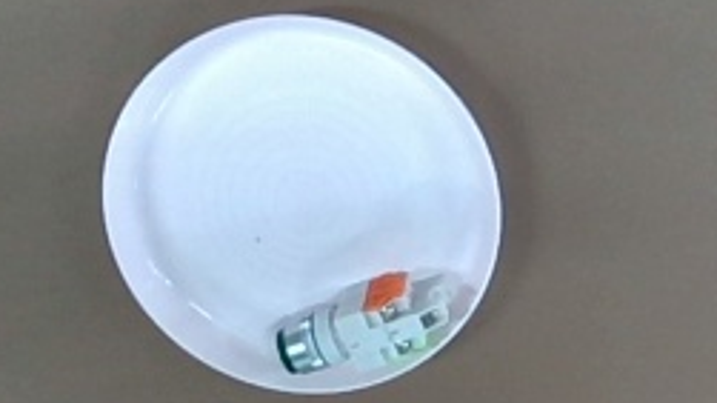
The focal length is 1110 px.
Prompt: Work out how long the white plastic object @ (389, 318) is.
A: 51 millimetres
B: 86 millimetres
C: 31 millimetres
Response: B: 86 millimetres

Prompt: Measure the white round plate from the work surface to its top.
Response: 16 millimetres.

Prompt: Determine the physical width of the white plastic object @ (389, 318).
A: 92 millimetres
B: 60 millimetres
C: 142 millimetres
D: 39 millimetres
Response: D: 39 millimetres

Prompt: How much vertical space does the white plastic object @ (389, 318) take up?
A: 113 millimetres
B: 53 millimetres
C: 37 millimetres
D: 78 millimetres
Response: C: 37 millimetres

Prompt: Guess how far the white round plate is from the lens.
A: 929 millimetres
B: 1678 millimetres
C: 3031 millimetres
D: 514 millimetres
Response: D: 514 millimetres

